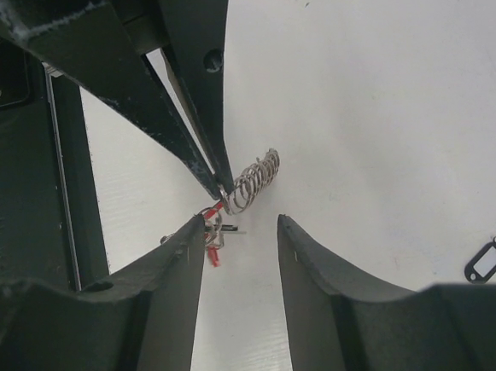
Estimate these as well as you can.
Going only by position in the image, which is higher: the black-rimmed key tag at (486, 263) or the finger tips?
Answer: the finger tips
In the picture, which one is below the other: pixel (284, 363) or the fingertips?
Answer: pixel (284, 363)
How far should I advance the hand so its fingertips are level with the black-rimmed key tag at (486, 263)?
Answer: 60 mm
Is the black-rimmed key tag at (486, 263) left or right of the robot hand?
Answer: right
